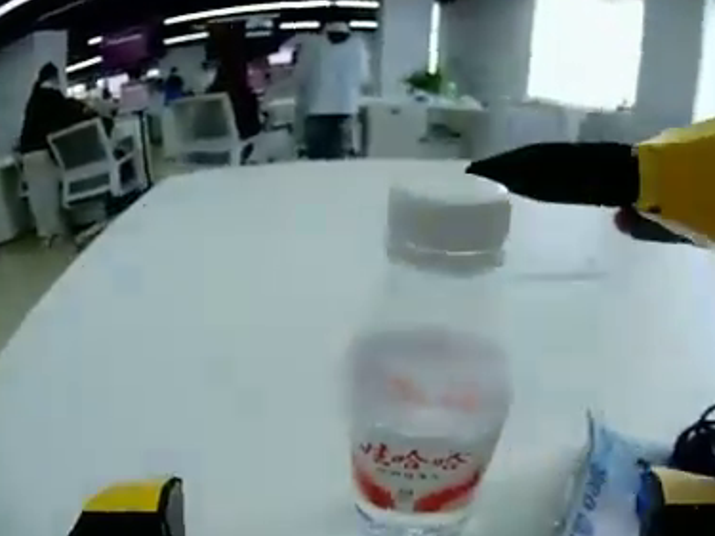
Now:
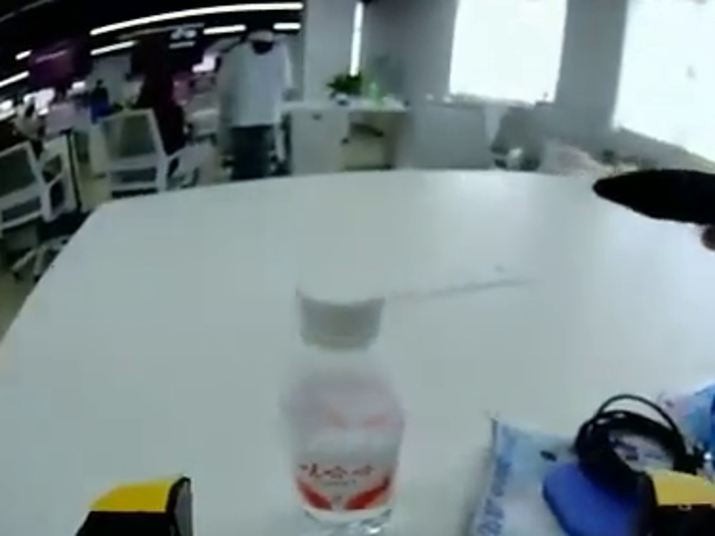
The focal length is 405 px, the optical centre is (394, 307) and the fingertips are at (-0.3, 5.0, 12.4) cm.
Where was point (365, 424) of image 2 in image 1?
[450, 402]
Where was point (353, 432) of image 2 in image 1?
[434, 410]
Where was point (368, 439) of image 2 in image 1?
[456, 422]
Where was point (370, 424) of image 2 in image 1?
[458, 403]
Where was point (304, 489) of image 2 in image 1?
[362, 479]
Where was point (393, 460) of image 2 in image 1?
[488, 452]
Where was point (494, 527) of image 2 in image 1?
out of view
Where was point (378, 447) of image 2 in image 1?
[469, 433]
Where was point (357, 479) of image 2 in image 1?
[438, 473]
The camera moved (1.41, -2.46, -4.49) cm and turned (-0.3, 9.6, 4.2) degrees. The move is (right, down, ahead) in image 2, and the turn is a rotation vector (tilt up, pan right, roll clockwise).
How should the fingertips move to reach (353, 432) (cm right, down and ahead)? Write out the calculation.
Match in image 1: (434, 410)
Lens distortion: too large to triangulate
Depth ≈ 15.8 cm
Right of the camera = (x - centre x) · depth / focal length = (353 - 394) · 15.8 / 405 = -1.6 cm
Down from the camera = (y - centre y) · depth / focal length = (432 - 307) · 15.8 / 405 = 4.9 cm
Offset = (right, down, depth) - fingertips = (-1.6, 4.9, 15.8) - (-0.3, 5.0, 12.4) = (-1.3, -0.1, 3.4) cm
Is that point where the fingertips would close? no
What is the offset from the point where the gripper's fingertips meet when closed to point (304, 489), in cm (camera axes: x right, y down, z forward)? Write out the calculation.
Match in image 1: (362, 479)
Lens distortion: too large to triangulate
Depth ≈ 17.9 cm
Right of the camera ≈ -4.4 cm
Down from the camera ≈ 8.8 cm
Offset = (right, down, depth) - fingertips = (-4.4, 8.8, 17.9) - (-0.3, 5.0, 12.4) = (-4.1, 3.8, 5.5) cm
Is that point where the fingertips would close? no
